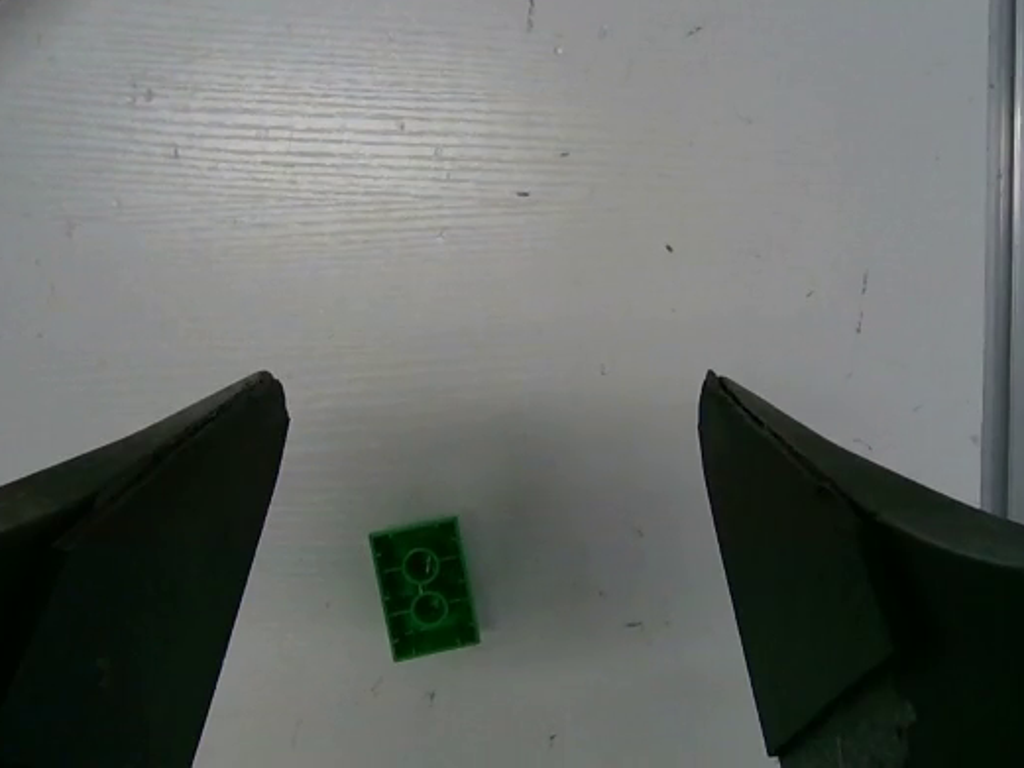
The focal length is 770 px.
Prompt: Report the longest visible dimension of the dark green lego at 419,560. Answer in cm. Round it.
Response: ~5 centimetres

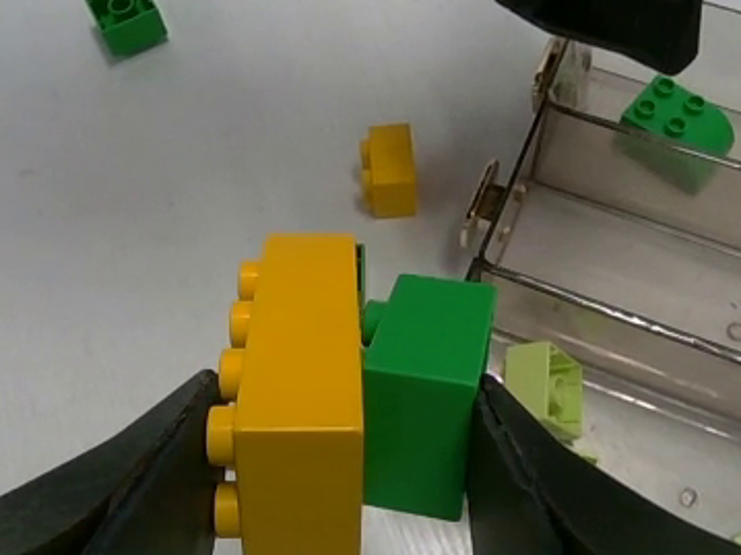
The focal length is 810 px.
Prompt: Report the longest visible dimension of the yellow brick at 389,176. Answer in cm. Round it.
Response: ~4 centimetres

